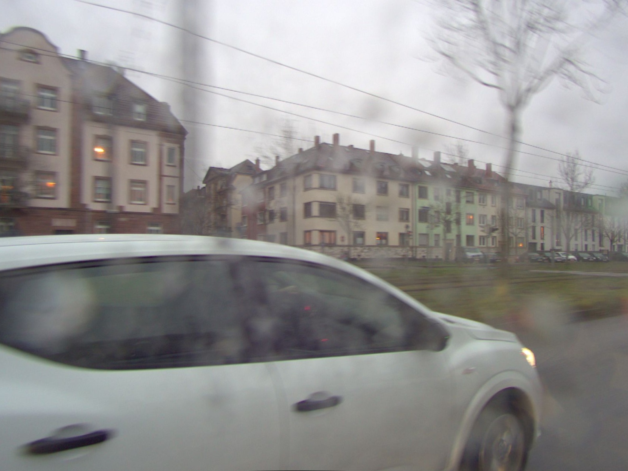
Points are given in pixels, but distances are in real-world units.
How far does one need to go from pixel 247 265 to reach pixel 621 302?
1069 centimetres

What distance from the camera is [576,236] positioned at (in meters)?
76.1

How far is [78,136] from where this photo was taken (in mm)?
31410

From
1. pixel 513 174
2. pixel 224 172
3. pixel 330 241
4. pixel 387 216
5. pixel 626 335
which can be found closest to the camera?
pixel 626 335

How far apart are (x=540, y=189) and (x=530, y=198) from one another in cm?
586

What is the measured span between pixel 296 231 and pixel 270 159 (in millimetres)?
28046

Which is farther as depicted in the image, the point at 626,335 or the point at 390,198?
the point at 390,198

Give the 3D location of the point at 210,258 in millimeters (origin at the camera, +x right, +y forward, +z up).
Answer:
(-413, 1521, -87)

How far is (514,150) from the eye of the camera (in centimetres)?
895

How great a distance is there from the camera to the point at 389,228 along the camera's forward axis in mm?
50161

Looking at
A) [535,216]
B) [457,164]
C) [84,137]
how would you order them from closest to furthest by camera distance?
1. [457,164]
2. [84,137]
3. [535,216]

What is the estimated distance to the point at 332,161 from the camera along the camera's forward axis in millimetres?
46574

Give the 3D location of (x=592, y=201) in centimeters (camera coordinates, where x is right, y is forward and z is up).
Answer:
(5636, 8057, 653)

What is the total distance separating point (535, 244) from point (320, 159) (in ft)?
148

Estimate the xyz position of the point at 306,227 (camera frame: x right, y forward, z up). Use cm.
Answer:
(-93, 4554, 83)

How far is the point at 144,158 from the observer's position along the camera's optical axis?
34470 mm

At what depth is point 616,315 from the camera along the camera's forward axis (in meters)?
8.31

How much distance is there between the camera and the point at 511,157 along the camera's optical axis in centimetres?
892

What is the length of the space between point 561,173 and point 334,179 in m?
22.4

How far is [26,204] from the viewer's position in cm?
2934

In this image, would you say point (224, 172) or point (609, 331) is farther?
point (224, 172)

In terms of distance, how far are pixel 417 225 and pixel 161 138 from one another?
167 ft

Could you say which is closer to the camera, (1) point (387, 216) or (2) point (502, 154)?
(2) point (502, 154)
